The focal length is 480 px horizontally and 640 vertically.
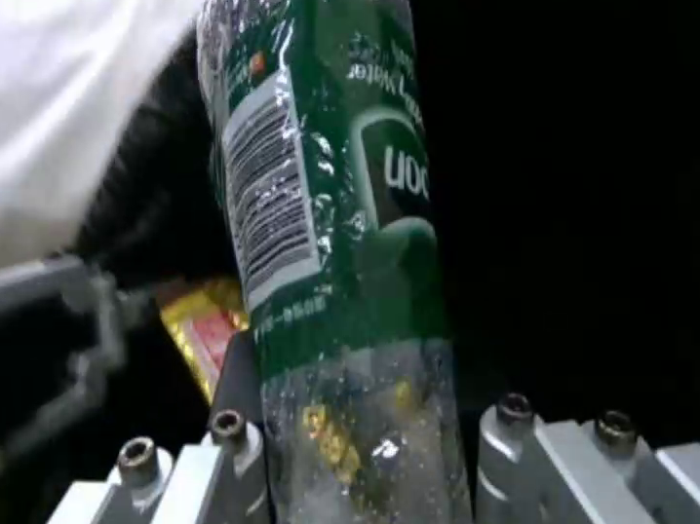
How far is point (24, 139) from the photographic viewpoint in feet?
1.303

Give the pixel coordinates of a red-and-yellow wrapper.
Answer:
(196,326)

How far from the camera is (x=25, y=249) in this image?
1.379 feet

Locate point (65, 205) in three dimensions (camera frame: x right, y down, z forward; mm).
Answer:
(-256, -38, 415)

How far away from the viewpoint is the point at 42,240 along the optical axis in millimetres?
420

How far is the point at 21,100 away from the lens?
397mm

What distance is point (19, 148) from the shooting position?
0.396 meters

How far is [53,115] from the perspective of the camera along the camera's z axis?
403mm

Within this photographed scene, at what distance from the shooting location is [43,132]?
401 millimetres

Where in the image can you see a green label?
(328, 217)

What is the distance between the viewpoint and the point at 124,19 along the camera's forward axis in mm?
427

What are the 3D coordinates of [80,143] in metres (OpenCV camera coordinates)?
(-0.240, -0.079, 0.411)
